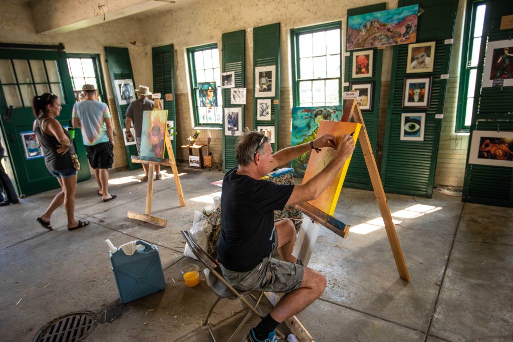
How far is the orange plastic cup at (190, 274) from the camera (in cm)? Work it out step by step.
Edge pixels: (191, 263), (191, 288)
True span ~ 23.9 cm
Span in the image = 288 - 263 = 25 px
Focal length ~ 290 px
Distance from the camera = focal length * true span / span in the image = 290 * 23.9 / 25 = 277.2 cm
